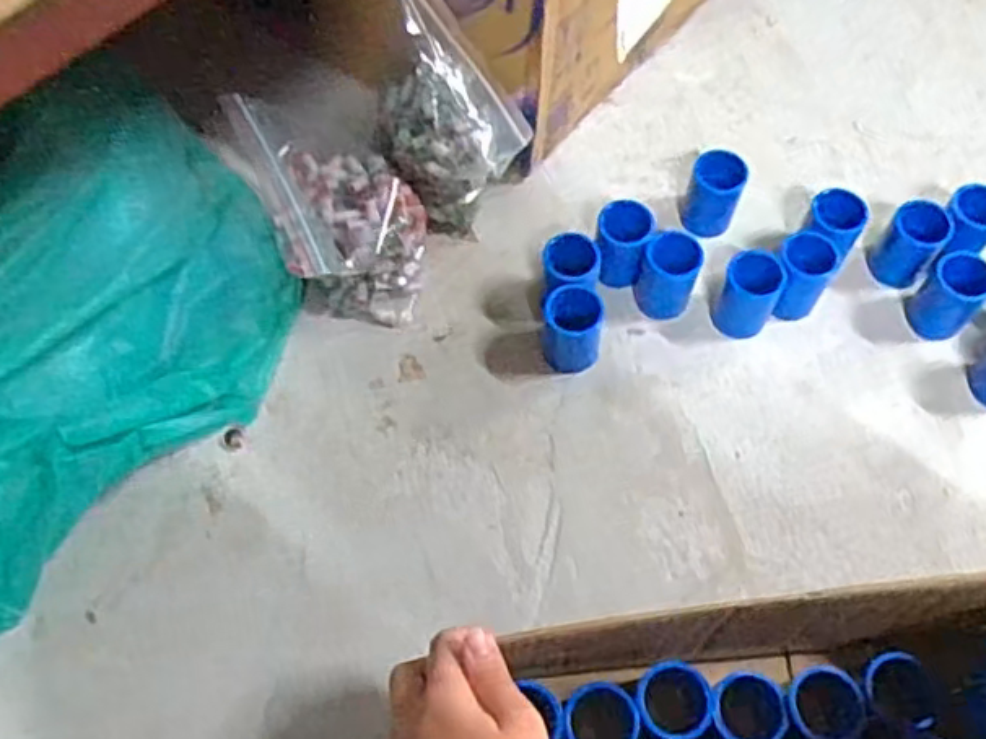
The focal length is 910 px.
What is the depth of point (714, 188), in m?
0.640
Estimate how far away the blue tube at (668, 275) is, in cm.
63.1
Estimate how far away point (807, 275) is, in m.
0.616
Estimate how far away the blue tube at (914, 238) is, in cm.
64.3
